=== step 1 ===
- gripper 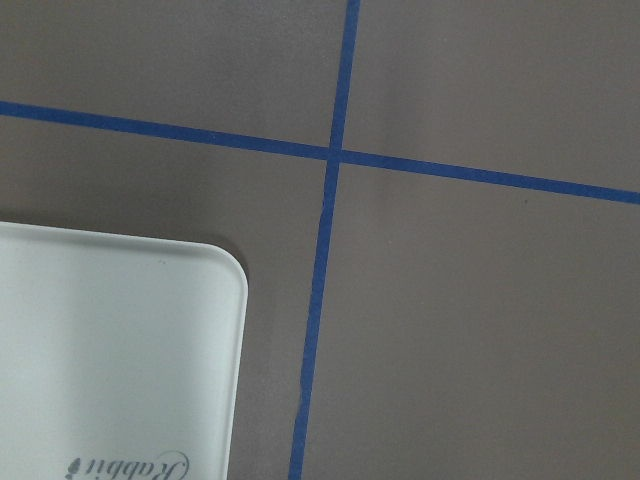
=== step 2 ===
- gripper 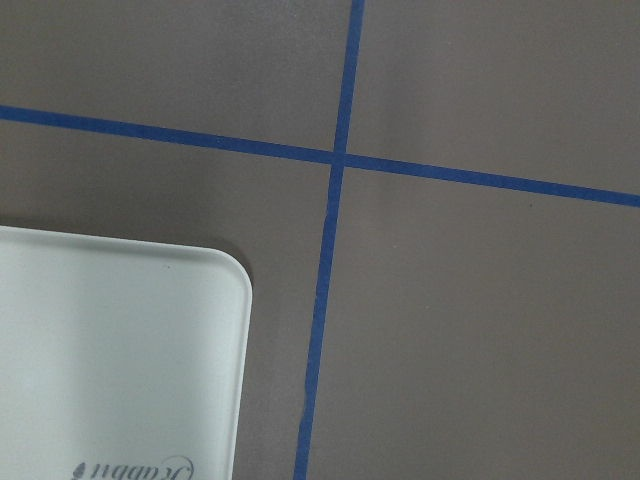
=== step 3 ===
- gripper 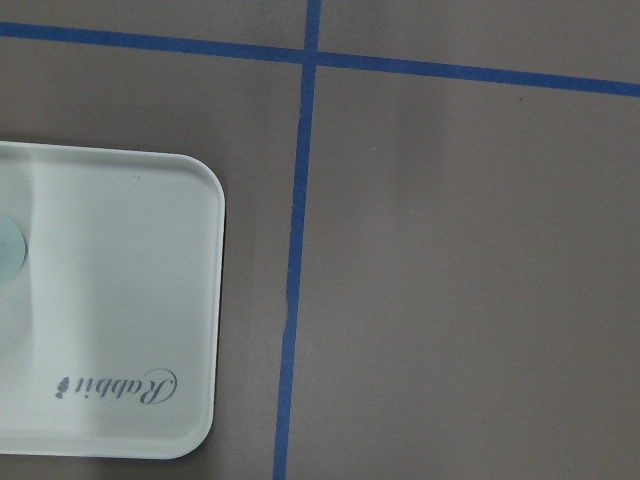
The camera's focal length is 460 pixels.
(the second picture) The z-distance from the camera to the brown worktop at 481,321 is 378 mm.
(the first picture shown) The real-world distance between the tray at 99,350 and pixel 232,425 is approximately 115 mm.
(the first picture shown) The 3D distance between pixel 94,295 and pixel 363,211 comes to 212 mm.
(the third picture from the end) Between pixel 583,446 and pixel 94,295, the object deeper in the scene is pixel 583,446.
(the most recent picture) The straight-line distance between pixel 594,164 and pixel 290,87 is 244 mm.
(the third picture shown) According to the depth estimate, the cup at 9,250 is 333 mm from the camera.
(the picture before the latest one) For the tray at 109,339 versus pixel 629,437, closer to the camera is the tray at 109,339.
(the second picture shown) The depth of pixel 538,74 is 378 mm.
